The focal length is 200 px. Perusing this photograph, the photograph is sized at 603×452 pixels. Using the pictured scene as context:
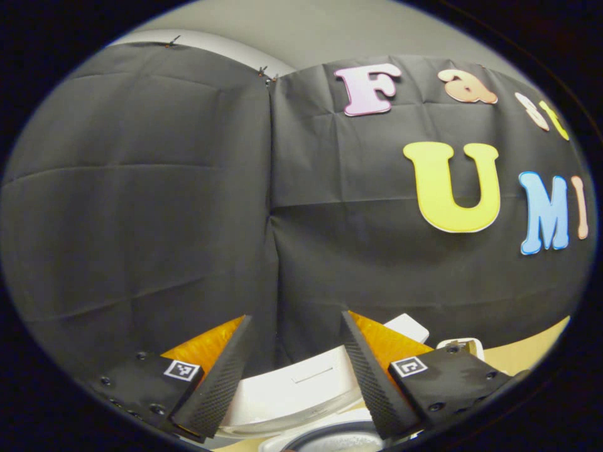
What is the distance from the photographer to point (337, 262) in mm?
671

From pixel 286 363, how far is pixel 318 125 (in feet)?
4.075

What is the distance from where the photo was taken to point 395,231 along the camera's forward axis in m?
0.578

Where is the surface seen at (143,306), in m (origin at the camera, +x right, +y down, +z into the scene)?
(-0.421, 0.242, 0.372)

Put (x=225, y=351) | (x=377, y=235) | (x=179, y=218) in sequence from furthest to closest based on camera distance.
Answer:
(x=377, y=235) → (x=179, y=218) → (x=225, y=351)

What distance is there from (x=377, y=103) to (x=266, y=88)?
2.070 ft

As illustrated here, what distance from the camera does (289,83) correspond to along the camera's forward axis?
808 mm

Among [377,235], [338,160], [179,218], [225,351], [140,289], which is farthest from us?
[338,160]

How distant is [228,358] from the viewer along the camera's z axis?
0.080 metres

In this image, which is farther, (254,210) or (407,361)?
(254,210)

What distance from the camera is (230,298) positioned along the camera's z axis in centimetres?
60.9

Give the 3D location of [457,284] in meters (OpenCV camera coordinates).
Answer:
(0.496, 0.204, 0.467)

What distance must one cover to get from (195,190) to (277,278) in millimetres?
498

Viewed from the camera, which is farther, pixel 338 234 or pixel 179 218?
pixel 338 234

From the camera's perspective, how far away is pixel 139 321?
0.345 m

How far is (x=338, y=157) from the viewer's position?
0.677 metres

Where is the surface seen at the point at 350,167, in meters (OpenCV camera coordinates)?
(0.169, -0.228, 0.654)

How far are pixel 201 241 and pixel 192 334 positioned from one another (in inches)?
13.56

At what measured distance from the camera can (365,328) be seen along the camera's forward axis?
11.3 cm

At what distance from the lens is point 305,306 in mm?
721

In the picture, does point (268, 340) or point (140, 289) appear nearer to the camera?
point (140, 289)

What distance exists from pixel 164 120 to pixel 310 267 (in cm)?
76.5

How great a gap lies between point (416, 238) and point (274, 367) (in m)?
0.858
